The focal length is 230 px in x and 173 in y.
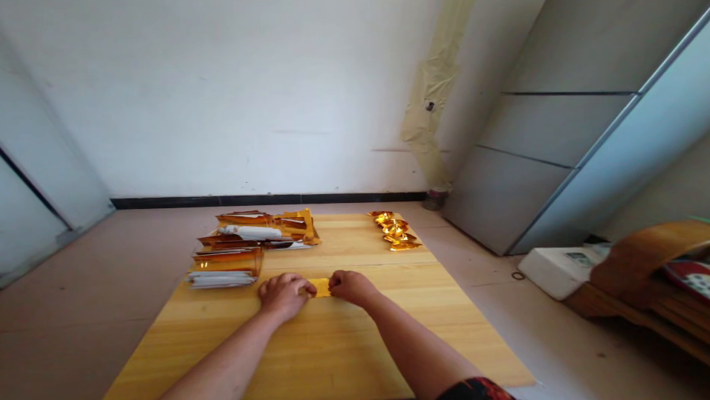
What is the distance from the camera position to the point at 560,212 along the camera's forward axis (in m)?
1.336

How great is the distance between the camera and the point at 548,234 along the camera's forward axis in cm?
149.4

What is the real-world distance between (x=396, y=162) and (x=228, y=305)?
5.299 feet

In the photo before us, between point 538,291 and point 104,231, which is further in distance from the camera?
point 104,231

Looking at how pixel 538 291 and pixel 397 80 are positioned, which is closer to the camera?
pixel 538 291

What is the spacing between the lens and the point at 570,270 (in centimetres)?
111.5

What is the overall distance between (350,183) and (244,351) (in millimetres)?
1597

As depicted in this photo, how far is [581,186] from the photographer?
1.226m

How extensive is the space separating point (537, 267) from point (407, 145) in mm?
1218

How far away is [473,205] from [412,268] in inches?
51.55

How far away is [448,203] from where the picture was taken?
197.6 cm

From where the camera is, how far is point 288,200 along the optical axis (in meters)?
1.851

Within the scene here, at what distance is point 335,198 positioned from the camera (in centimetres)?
199.5

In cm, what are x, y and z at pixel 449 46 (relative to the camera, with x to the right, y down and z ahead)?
(52.0, -113.1, 139.9)

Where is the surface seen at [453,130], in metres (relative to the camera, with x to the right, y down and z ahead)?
(0.663, -0.627, 1.679)

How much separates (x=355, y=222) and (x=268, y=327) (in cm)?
48.1

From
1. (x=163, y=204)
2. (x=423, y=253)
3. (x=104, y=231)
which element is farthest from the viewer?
(x=163, y=204)

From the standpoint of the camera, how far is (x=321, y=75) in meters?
1.407

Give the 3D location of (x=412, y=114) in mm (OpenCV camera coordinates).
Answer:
(366, -741, 1596)

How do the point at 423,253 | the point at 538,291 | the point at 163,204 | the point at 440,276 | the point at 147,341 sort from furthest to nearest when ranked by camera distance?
1. the point at 163,204
2. the point at 538,291
3. the point at 423,253
4. the point at 440,276
5. the point at 147,341

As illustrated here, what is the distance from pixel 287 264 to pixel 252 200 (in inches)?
55.95

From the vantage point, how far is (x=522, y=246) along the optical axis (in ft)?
4.904

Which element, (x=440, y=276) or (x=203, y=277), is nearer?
(x=203, y=277)
